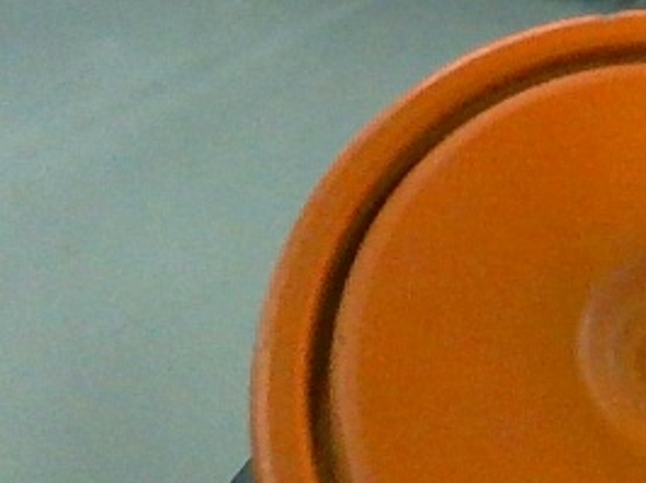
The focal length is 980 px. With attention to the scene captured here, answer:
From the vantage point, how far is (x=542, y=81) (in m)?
0.069

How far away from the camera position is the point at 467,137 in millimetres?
70

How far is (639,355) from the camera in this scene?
2.87 inches

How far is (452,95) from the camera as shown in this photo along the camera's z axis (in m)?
0.070

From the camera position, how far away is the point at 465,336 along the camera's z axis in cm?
7.3

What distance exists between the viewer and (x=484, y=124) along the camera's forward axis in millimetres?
70
